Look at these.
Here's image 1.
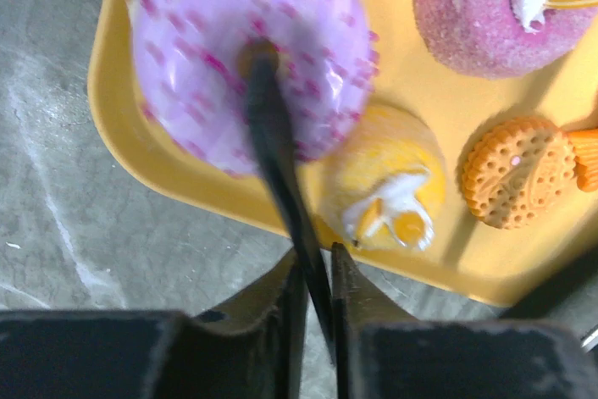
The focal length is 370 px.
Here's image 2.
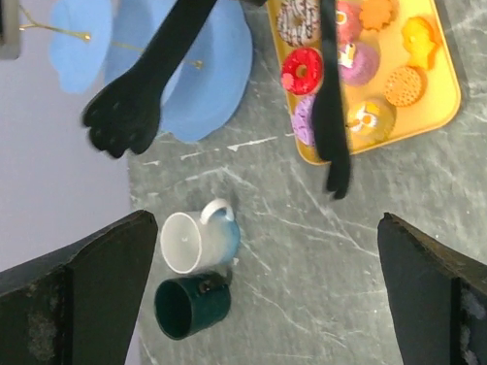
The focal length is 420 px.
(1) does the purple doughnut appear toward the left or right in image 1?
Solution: Left
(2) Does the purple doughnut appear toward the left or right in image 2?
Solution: Right
